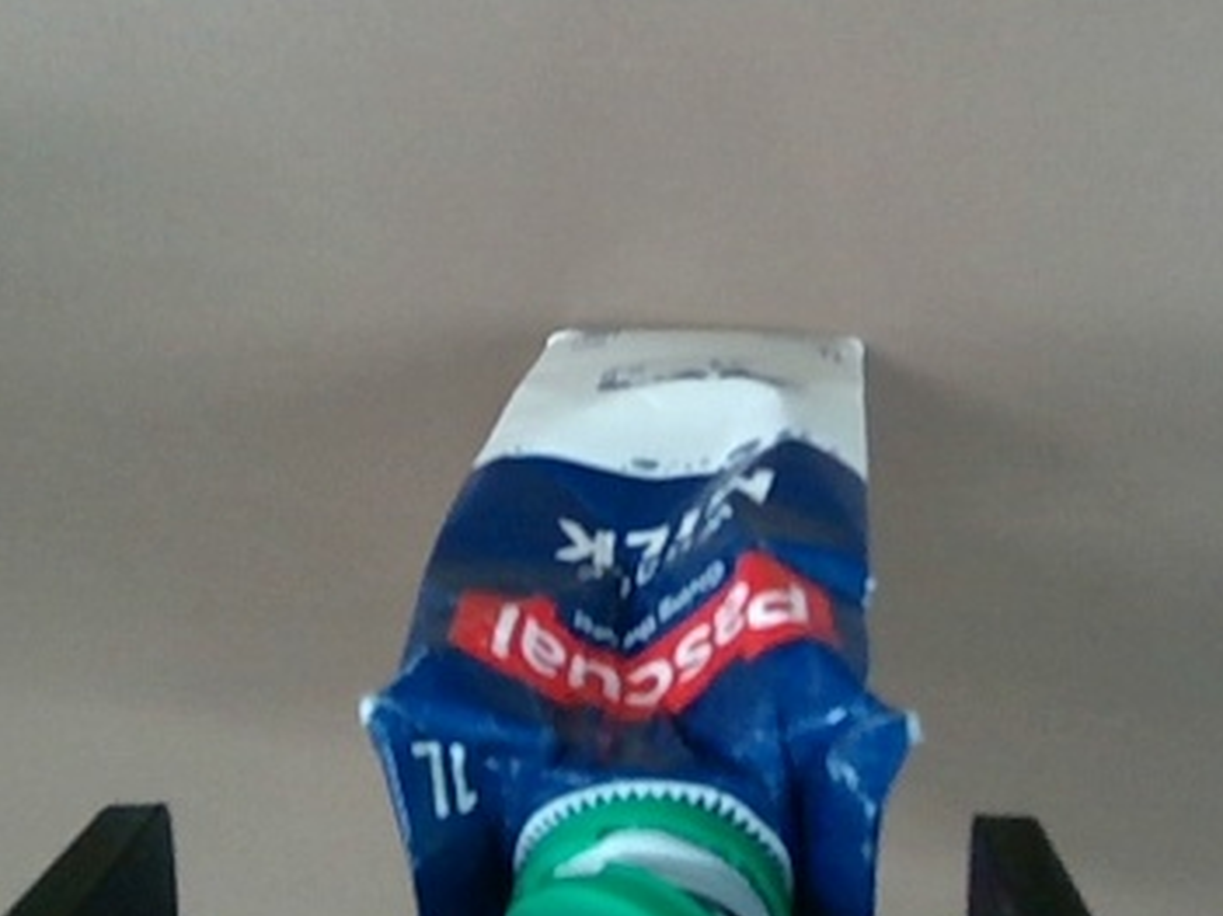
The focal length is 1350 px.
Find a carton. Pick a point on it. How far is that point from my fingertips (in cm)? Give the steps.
Where the fingertips would meet: at (585, 847), depth ≈ 16.4 cm
Carton: at (649, 600), depth ≈ 17.9 cm
Forward = object depth - fingertip depth = 17.9 - 16.4 = 1.5 cm
Right of the fingertips ≈ 0.8 cm
Down from the fingertips ≈ -2.7 cm
Straight-line distance = sqrt(forward^2 + right^2 + down^2) = sqrt(1.5^2 + 0.8^2 + (-2.7)^2) = 3.2 cm
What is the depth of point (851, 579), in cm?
17.9
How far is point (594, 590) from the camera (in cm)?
18.2
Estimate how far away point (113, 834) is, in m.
0.139
